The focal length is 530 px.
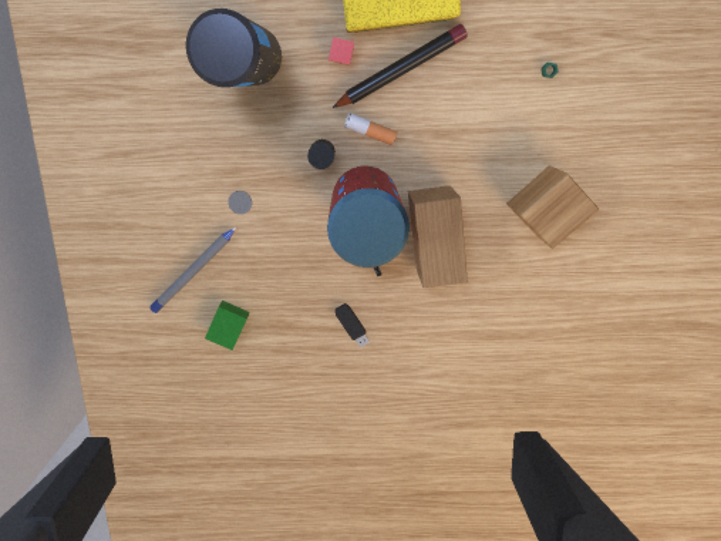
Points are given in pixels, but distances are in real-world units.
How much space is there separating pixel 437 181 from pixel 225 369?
0.31 m

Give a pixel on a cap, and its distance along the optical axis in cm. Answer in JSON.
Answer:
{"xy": [322, 154], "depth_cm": 49.2}

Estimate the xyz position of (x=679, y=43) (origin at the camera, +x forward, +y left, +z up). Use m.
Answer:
(0.494, -0.293, 0.209)

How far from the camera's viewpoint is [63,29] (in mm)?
478

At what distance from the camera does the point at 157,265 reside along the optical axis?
559 mm

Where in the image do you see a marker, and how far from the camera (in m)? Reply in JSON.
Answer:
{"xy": [403, 66], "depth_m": 0.482}

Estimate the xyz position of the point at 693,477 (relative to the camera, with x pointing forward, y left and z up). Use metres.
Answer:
(0.661, -0.392, -0.243)

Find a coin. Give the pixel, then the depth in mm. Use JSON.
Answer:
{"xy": [239, 202], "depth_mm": 536}

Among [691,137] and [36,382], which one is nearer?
[691,137]

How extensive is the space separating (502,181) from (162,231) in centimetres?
35.2

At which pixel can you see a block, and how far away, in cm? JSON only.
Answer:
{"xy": [438, 235], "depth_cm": 49.4}

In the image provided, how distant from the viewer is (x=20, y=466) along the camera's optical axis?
0.78 meters

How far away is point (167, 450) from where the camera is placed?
64.0 cm

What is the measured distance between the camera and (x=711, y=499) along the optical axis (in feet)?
2.20

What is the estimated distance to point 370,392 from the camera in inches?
24.24

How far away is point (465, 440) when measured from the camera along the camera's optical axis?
0.64m

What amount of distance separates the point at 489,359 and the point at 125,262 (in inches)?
16.13

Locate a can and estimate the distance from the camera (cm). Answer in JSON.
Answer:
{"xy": [367, 218], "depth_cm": 42.0}

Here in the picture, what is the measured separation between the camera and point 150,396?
24.17 inches

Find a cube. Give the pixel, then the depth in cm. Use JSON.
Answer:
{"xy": [342, 50], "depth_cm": 47.1}

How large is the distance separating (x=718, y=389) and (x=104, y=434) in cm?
70.6
